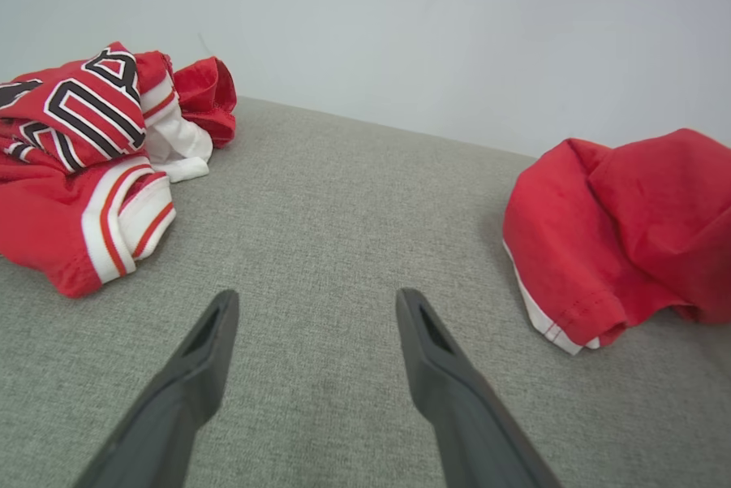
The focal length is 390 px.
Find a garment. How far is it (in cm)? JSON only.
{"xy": [654, 217], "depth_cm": 20.5}
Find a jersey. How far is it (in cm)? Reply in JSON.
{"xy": [62, 144], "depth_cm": 19.8}
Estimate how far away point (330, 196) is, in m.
0.265
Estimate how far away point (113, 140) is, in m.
0.205
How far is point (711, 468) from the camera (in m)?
0.162
